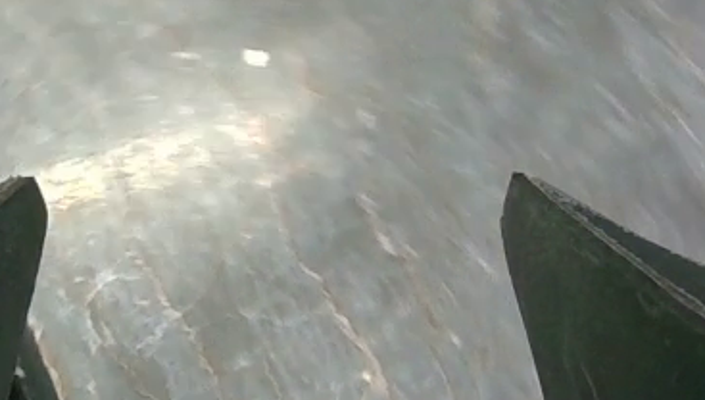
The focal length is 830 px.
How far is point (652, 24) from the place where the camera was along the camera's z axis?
350mm

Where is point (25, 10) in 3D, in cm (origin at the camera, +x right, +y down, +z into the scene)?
(-14.9, -8.6, 35.9)

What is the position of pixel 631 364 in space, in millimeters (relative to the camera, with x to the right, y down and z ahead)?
(33, 19, 103)

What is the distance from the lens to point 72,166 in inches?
14.96

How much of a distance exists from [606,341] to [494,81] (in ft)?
0.856

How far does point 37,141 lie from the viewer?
377 millimetres

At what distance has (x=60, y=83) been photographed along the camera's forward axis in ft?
1.208

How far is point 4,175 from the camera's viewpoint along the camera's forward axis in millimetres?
383

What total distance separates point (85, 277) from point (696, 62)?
29.2 centimetres

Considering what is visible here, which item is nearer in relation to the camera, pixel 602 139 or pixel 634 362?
pixel 634 362

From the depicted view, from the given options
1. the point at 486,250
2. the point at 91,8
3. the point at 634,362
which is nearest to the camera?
the point at 634,362

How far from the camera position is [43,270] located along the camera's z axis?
0.396 m

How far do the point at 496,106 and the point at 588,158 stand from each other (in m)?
0.046

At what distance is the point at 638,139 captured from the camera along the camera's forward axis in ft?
1.197

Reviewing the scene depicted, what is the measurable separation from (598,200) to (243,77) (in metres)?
0.165

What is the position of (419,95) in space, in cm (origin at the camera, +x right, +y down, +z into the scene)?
(2.9, -4.6, 36.3)

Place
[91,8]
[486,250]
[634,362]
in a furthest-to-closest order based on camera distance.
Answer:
[486,250], [91,8], [634,362]

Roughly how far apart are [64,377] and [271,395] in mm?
104

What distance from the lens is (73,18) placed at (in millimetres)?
359

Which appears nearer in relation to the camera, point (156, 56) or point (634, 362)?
point (634, 362)

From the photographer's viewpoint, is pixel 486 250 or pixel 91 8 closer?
pixel 91 8

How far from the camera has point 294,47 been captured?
0.359 m

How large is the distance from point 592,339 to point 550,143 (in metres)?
0.261
